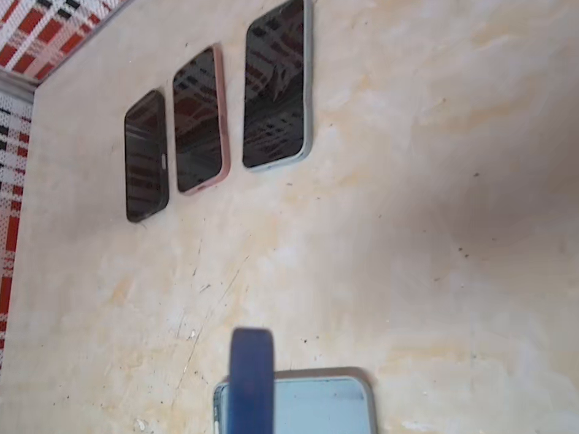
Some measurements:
> From this vantage point, how far off is the point at [188, 97]? Report lengths in millimetres. Reply in plain English.
The camera depth at the point at [188, 97] is 464 millimeters.
> Which is nearer to us in this shot, the point at [225, 159] or the point at [320, 164]? Reply in plain English.
Of the two, the point at [225, 159] and the point at [320, 164], the one nearest the camera is the point at [320, 164].
> How much farther away does the point at [61, 65] sit than the point at [447, 32]? Report lengths in millimetres. Reply in plain English.
Relative to the point at [447, 32], the point at [61, 65] is further back by 416 millimeters.
> Depth estimate for the point at [512, 68], please. Report lengths in millimetres. Reply in plain English.
The estimated depth of the point at [512, 68] from the camera is 284 millimeters.
> Between the point at [225, 159] and the point at [166, 171], how far is it? Report lengths in millimetres. Reply in plain English.
The Euclidean distance from the point at [166, 171] to the point at [225, 159] measures 100 millimeters.
> Let me know the depth of the point at [166, 171]. Report lengths in millimetres. Reply in plain English.
The point at [166, 171] has a depth from the camera of 473 millimeters.
> Length of the straight line joining the point at [61, 65] and the point at [447, 32]? Report lengths in millimetres. Reply in plain English.
Measured in 3D, the distance from the point at [61, 65] to the point at [447, 32] is 689 millimeters.
